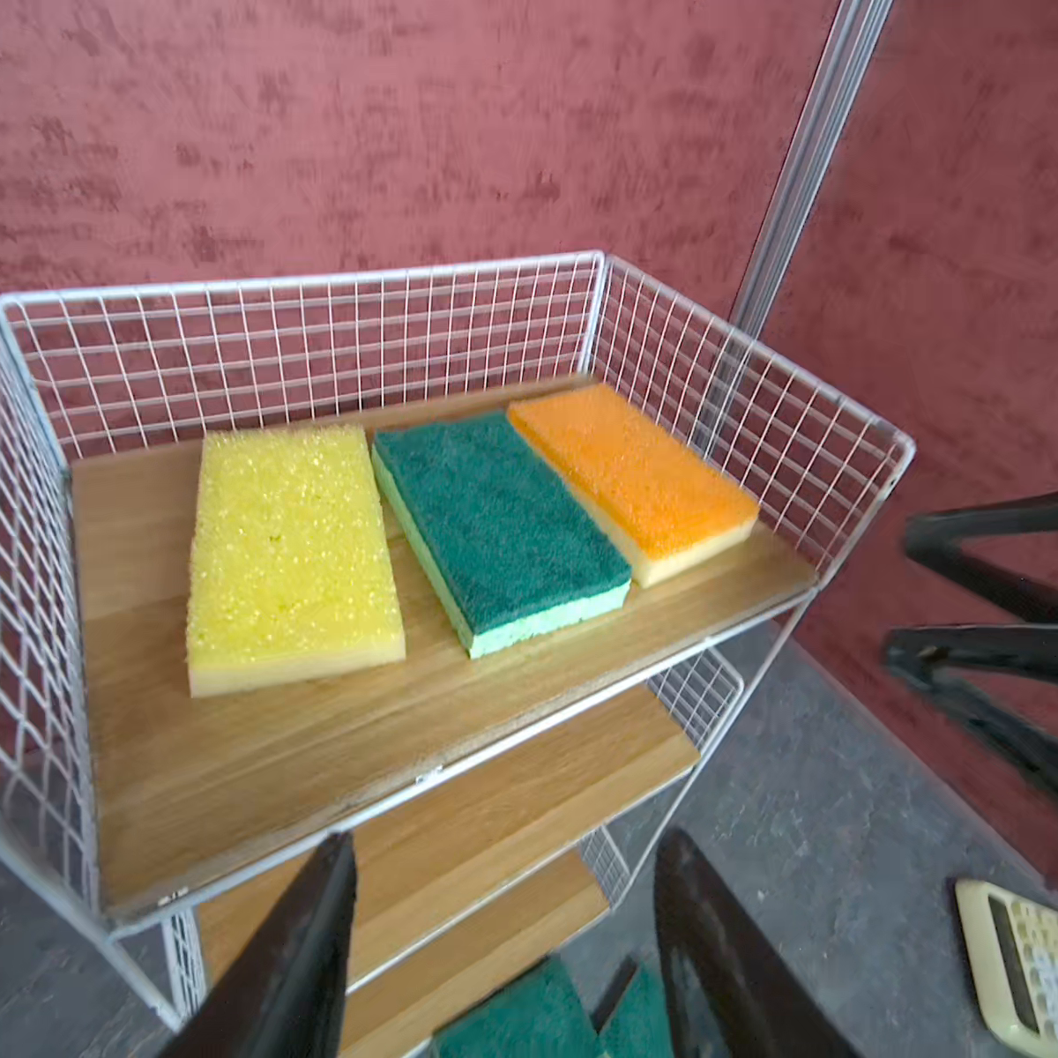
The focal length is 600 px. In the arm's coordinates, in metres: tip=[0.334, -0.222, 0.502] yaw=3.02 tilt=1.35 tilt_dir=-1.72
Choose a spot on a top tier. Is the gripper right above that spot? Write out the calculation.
Top tier: pixel (251, 761)
Going straight down, the gripper lands at: (457, 1019)
Gap right in the picture ≈ -0.065 m
Gap up in the picture ≈ 0.056 m
Picture right, in the arm's axes = (cos(yaw), sin(yaw)) = (cos(3.02), sin(3.02)) = (-0.993, 0.121)
Picture up, in the arm's axes = (-sin(yaw), cos(yaw)) = (-0.121, -0.993)
Move = gap right * picture right + gap up * picture up = -0.065 * (-0.993, 0.121) + 0.056 * (-0.121, -0.993) = (0.058, -0.063) m
Goal = tip + move = (0.334, -0.222) + (0.058, -0.063) = (0.392, -0.285) m
Distance to move = sqrt(0.058^2 + (-0.063)^2) = 0.086 m
Lined up (within 0.02 m)? 0.086 >= 0.02, so no
